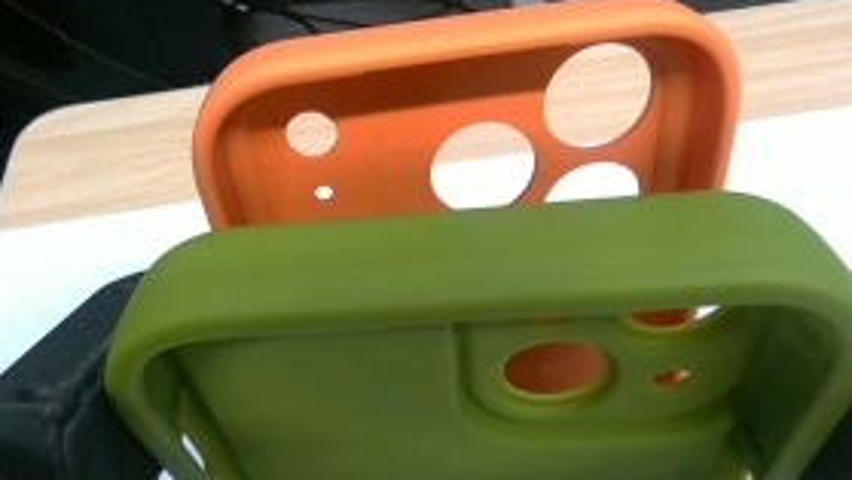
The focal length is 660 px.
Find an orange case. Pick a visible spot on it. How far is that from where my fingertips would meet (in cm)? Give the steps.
Where the fingertips would meet: pixel (460, 298), depth ≈ 11.2 cm
Orange case: pixel (416, 81), depth ≈ 7.7 cm
Forward = object depth − fingertip depth = 7.7 − 11.2 = -3.5 cm
Right of the fingertips ≈ -0.8 cm
Down from the fingertips ≈ -2.7 cm
Total distance = √(forward² + right² + down²) = √((-3.5)² + (-0.8)² + (-2.7)²) = 4.5 cm
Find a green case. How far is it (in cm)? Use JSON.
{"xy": [468, 450], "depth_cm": 8.6}
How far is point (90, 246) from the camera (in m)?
0.260
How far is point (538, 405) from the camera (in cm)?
8.2
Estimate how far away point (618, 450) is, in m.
0.085
